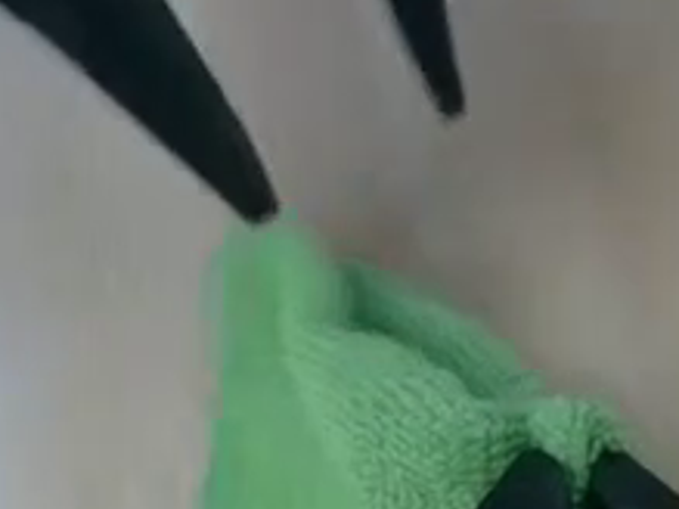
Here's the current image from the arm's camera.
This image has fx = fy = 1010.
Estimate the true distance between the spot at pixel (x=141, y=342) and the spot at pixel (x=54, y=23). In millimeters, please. 113
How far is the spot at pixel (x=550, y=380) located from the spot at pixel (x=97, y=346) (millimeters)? 129
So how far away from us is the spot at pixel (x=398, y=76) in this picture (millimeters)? 241
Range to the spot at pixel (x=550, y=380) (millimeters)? 195
